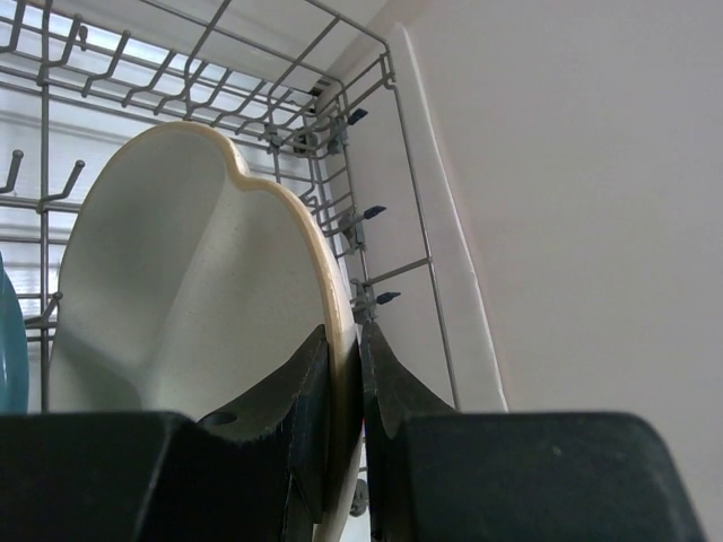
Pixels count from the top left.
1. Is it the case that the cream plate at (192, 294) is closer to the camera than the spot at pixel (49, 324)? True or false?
True.
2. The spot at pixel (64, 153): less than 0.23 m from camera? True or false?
False.
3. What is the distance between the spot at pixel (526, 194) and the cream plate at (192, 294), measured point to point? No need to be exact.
0.33 m.
